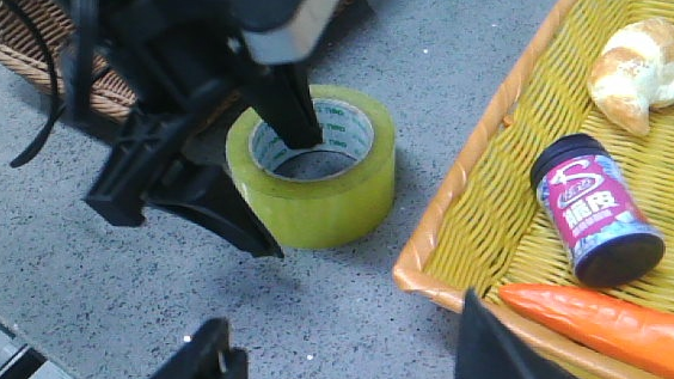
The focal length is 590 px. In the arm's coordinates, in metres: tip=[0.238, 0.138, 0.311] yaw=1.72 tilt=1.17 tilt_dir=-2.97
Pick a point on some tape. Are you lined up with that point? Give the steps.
Tape: pixel (332, 209)
Going straight down, the gripper lands: below the image
Offset right in the image ≈ -0.016 m
Offset up in the image ≈ 0.189 m
Image right, in the arm's axes = (cos(yaw), sin(yaw)) = (cos(1.72), sin(1.72)) = (-0.149, 0.989)
Image up, in the arm's axes = (-sin(yaw), cos(yaw)) = (-0.989, -0.149)
Move = offset right · image right + offset up · image up = -0.016 · (-0.149, 0.989) + 0.189 · (-0.989, -0.149) = (-0.185, -0.044) m
Target = tip + move = (0.238, 0.138) + (-0.185, -0.044) = (0.053, 0.094) m
Length of the move = √((-0.185)² + (-0.044)²) = 0.190 m
Lined up (within 0.02 m)? 0.190 ≥ 0.02, so no
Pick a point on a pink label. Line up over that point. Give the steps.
Pink label: pixel (587, 196)
Going straight down, the gripper lands: below the image
Offset right in the image ≈ 0.125 m
Offset up in the image ≈ 0.170 m
Image right, in the arm's axes = (cos(yaw), sin(yaw)) = (cos(1.72), sin(1.72)) = (-0.149, 0.989)
Image up, in the arm's axes = (-sin(yaw), cos(yaw)) = (-0.989, -0.149)
Move = offset right · image right + offset up · image up = 0.125 · (-0.149, 0.989) + 0.170 · (-0.989, -0.149) = (-0.187, 0.098) m
Target = tip + move = (0.238, 0.138) + (-0.187, 0.098) = (0.051, 0.236) m
Length of the move = √((-0.187)² + 0.098²) = 0.211 m
Lined up already (within 0.02 m)? 0.211 ≥ 0.02, so no
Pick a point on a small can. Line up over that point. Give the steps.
Small can: pixel (611, 244)
Going straight down, the gripper lands: below the image
Offset right in the image ≈ 0.128 m
Offset up in the image ≈ 0.139 m
Image right, in the arm's axes = (cos(yaw), sin(yaw)) = (cos(1.72), sin(1.72)) = (-0.149, 0.989)
Image up, in the arm's axes = (-sin(yaw), cos(yaw)) = (-0.989, -0.149)
Move = offset right · image right + offset up · image up = 0.128 · (-0.149, 0.989) + 0.139 · (-0.989, -0.149) = (-0.157, 0.106) m
Target = tip + move = (0.238, 0.138) + (-0.157, 0.106) = (0.081, 0.244) m
Length of the move = √((-0.157)² + 0.106²) = 0.189 m
Lined up already (within 0.02 m)? 0.189 ≥ 0.02, so no
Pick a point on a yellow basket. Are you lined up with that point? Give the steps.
Yellow basket: pixel (484, 236)
Going straight down, the gripper lands: below the image
Offset right in the image ≈ 0.070 m
Offset up in the image ≈ 0.162 m
Image right, in the arm's axes = (cos(yaw), sin(yaw)) = (cos(1.72), sin(1.72)) = (-0.149, 0.989)
Image up, in the arm's axes = (-sin(yaw), cos(yaw)) = (-0.989, -0.149)
Move = offset right · image right + offset up · image up = 0.070 · (-0.149, 0.989) + 0.162 · (-0.989, -0.149) = (-0.171, 0.045) m
Target = tip + move = (0.238, 0.138) + (-0.171, 0.045) = (0.067, 0.183) m
Length of the move = √((-0.171)² + 0.045²) = 0.177 m
Lined up (within 0.02 m)? 0.177 ≥ 0.02, so no
